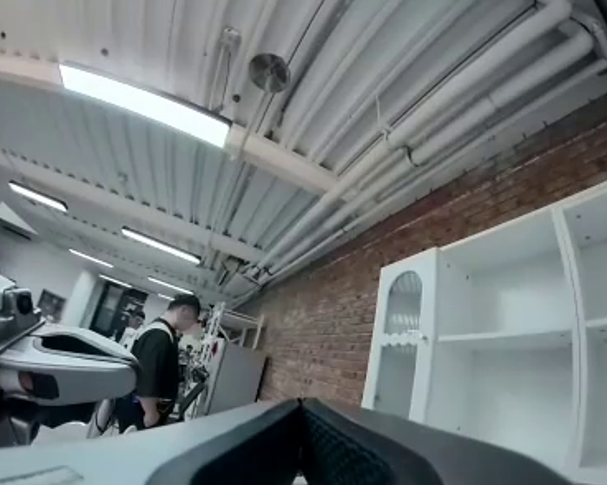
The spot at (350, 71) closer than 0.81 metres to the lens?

No.

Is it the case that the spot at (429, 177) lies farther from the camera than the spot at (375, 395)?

Yes.

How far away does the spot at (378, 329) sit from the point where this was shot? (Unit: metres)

0.92 metres.

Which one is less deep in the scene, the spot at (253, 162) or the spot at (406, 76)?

The spot at (406, 76).

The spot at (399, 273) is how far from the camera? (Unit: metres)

0.95 metres.

